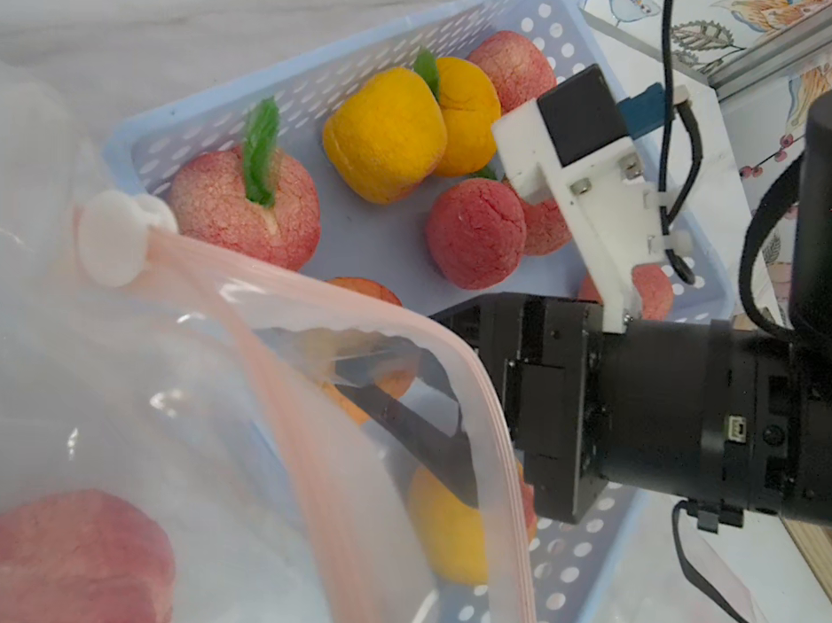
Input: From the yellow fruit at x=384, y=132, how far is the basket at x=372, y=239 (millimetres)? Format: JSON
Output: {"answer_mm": 66}
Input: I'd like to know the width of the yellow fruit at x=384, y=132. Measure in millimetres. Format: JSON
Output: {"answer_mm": 59}
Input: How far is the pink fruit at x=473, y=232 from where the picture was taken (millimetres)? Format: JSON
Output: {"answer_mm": 326}
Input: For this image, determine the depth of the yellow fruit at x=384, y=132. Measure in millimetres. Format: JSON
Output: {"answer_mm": 294}
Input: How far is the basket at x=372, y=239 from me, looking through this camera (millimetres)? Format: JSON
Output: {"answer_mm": 340}
